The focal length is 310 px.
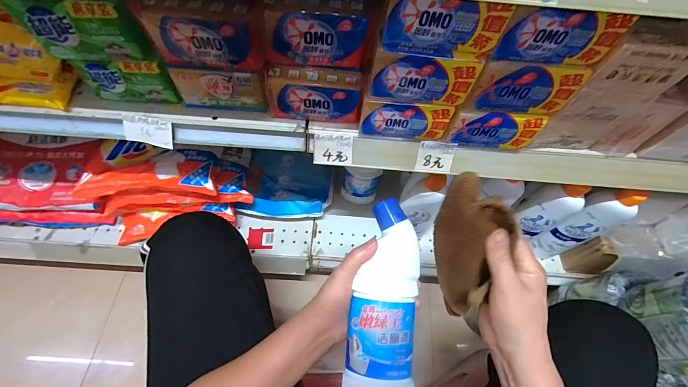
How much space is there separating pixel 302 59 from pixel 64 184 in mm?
603

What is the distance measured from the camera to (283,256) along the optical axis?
665 millimetres

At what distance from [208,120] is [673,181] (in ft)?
2.17

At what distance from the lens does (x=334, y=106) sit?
385 mm

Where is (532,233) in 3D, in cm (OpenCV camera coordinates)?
(35.6, 7.5, 57.9)

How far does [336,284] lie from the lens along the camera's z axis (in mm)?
348

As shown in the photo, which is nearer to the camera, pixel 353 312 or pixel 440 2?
pixel 440 2

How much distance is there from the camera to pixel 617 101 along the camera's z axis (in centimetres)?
33.8

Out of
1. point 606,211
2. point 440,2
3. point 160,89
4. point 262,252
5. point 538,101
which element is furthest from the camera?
point 262,252

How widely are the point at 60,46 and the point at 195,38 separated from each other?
0.495 feet

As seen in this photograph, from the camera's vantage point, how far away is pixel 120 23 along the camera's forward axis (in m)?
0.31

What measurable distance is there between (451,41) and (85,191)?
65.3 cm

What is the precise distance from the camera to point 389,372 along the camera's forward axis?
13.00 inches

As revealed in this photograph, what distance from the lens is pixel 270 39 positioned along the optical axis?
0.34 m

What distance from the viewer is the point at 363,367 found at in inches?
13.06

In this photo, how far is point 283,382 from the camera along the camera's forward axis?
0.33m

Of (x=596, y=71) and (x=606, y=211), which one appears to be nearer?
(x=596, y=71)

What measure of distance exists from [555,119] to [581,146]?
3.41 inches

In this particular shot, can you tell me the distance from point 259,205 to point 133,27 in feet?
1.31

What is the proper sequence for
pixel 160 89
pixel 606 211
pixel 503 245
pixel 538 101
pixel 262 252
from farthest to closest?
pixel 262 252
pixel 606 211
pixel 160 89
pixel 538 101
pixel 503 245

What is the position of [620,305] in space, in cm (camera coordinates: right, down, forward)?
(46.5, 18.8, 51.4)

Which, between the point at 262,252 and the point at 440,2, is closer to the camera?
the point at 440,2

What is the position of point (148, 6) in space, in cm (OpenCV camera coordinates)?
(-19.8, -19.0, 31.1)
